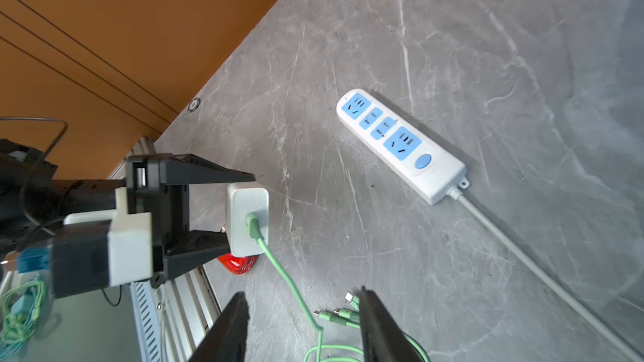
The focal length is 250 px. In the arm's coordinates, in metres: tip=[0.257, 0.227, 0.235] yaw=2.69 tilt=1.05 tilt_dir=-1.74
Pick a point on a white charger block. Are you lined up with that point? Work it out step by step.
White charger block: at (248, 197)
Where the gripper would land if lowered vertically: (400, 314)
Error right in the picture: about -0.083 m
Error up in the picture: about 0.077 m
Picture right, in the arm's axes = (cos(yaw), sin(yaw)) = (cos(2.69), sin(2.69)) = (-0.900, 0.436)
Picture up, in the arm's axes = (-sin(yaw), cos(yaw)) = (-0.436, -0.900)
Move = error right * picture right + error up * picture up = -0.083 * (-0.900, 0.436) + 0.077 * (-0.436, -0.900) = (0.041, -0.105) m
New position = tip + move = (0.257, 0.227) + (0.041, -0.105) = (0.298, 0.122) m
Length of the move = sqrt(0.041^2 + (-0.105)^2) = 0.113 m
Lined up (within 0.02 m)? 0.113 >= 0.02, so no
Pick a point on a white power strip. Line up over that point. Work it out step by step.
White power strip: at (416, 158)
Where the gripper would land if lowered vertically: (400, 314)
Error right in the picture: about 0.050 m
Error up in the picture: about 0.147 m
Picture right, in the arm's axes = (cos(yaw), sin(yaw)) = (cos(2.69), sin(2.69)) = (-0.900, 0.436)
Picture up, in the arm's axes = (-sin(yaw), cos(yaw)) = (-0.436, -0.900)
Move = error right * picture right + error up * picture up = 0.050 * (-0.900, 0.436) + 0.147 * (-0.436, -0.900) = (-0.109, -0.111) m
New position = tip + move = (0.257, 0.227) + (-0.109, -0.111) = (0.148, 0.116) m
Length of the move = sqrt((-0.109)^2 + (-0.111)^2) = 0.156 m
Already lined up (within 0.02 m)? 0.156 >= 0.02, so no
